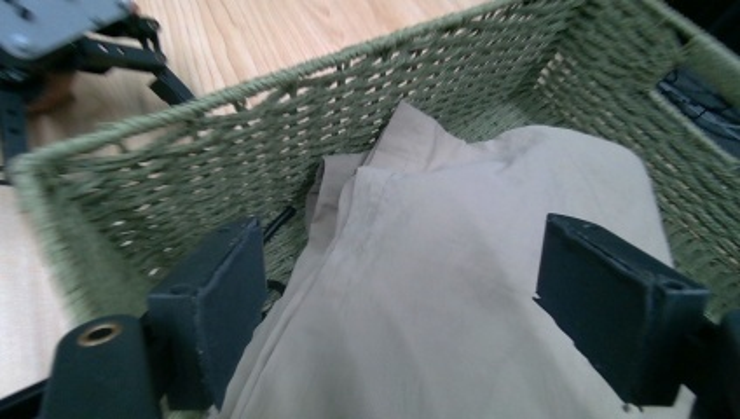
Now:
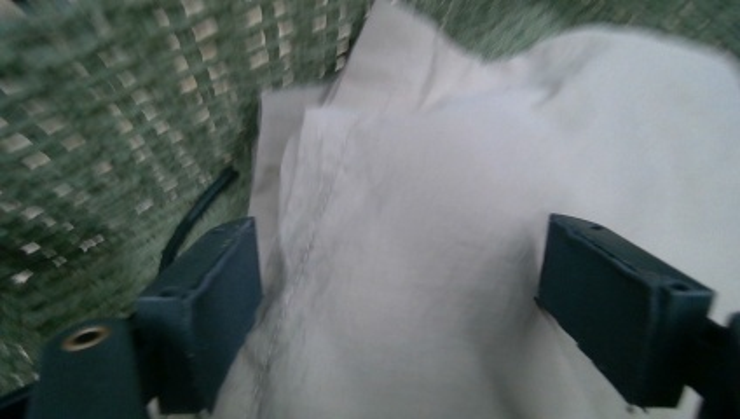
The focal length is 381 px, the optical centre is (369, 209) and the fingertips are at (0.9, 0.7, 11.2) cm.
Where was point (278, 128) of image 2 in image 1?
[334, 178]
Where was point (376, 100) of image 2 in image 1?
[398, 164]
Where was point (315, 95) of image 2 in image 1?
[357, 158]
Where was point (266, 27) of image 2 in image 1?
[335, 117]
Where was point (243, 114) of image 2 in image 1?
[308, 170]
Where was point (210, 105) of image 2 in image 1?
[292, 162]
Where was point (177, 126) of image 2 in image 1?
[271, 174]
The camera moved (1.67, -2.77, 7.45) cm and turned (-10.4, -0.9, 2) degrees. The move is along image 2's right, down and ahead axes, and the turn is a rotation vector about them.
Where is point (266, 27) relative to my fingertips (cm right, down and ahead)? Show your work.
Match in image 1: (335, 117)
Lens distortion: small
Without the rotation = (335, 117) rotated by (10.4, 0.9, -2) degrees = (334, 41)
Parallax in x = 334 - 266 = 68 px
Pixels from centre = 334 - 369 = -35 px
Depth = (focal length * move right - pixels from centre * move ahead) / parallax = (381 * 1.67 - (-35) * 7.45) / 68 = (636.27 - (-260.75)) / 68 = 897.02 / 68 = 13.2 cm
Right of the camera = (x - centre x) * depth / focal length = (266 - 369) * 13.2 / 381 = -3.6 cm
Down from the camera = (y - centre y) * depth / focal length = (27 - 209) * 13.2 / 381 = -6.3 cm
Offset = (right, down, depth) - fingertips = (-3.6, -6.3, 13.2) - (0.9, 0.7, 11.2) = (-4.5, -7.0, 2.0) cm
Between the fingers? no
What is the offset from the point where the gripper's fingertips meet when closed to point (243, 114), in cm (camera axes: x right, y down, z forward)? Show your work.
Match in image 1: (308, 170)
Lens distortion: small
Without the rotation = (308, 170) rotated by (10.4, 0.9, -2) degrees = (309, 100)
Parallax in x = 309 - 243 = 66 px
Pixels from centre = 309 - 369 = -60 px
Depth = (focal length * move right - pixels from centre * move ahead) / parallax = (381 * 1.67 - (-60) * 7.45) / 66 = (636.27 - (-447)) / 66 = 1083.27 / 66 = 16.4 cm
Right of the camera = (x - centre x) * depth / focal length = (243 - 369) * 16.4 / 381 = -5.4 cm
Down from the camera = (y - centre y) * depth / focal length = (114 - 209) * 16.4 / 381 = -4.1 cm
Offset = (right, down, depth) - fingertips = (-5.4, -4.1, 16.4) - (0.9, 0.7, 11.2) = (-6.3, -4.8, 5.2) cm
Between the fingers? no
